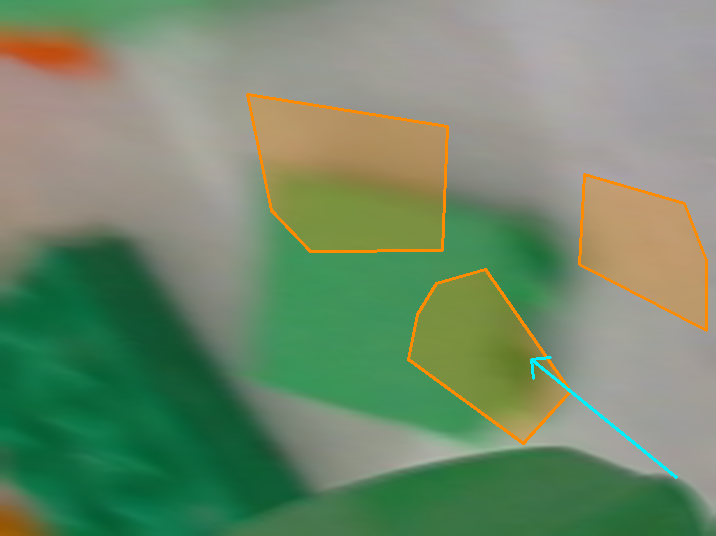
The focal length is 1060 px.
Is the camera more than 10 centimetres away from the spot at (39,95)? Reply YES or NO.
YES

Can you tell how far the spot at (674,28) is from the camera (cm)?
about 13.7 centimetres

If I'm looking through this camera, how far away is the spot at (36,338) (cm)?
about 16.6 centimetres

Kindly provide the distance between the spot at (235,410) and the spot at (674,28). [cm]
about 8.9 centimetres

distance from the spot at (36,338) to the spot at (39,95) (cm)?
about 4.4 centimetres

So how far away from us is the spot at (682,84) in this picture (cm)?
about 13.7 centimetres

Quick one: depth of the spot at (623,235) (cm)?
about 14.3 centimetres

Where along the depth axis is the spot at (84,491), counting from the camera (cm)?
about 16.6 centimetres

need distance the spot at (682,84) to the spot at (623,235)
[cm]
about 2.2 centimetres

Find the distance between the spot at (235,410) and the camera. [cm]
about 17.1 centimetres

